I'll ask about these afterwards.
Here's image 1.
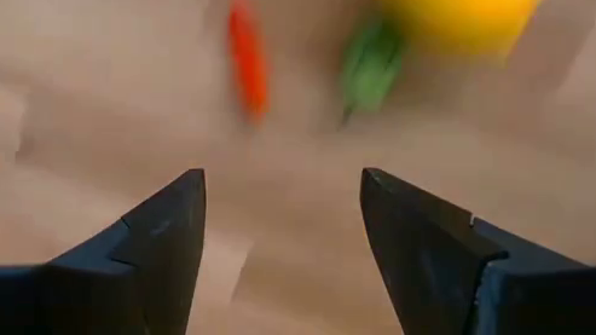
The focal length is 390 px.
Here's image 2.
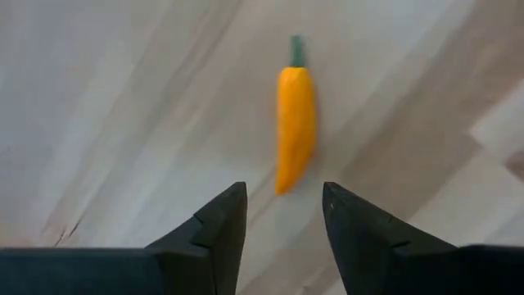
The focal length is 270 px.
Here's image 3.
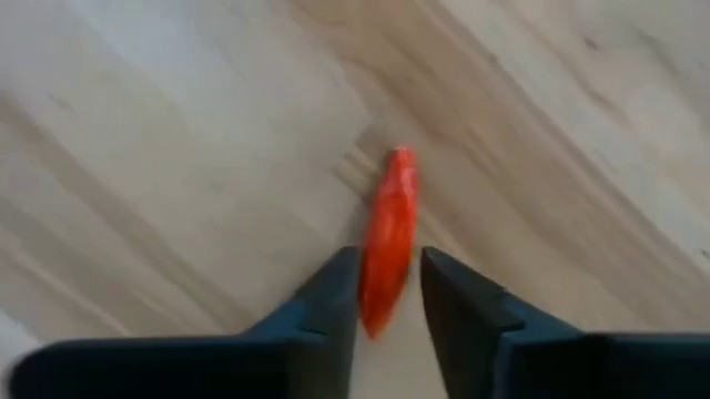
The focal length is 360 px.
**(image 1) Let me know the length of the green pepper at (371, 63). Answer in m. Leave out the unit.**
0.042

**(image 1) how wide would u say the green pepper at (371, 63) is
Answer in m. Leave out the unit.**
0.024

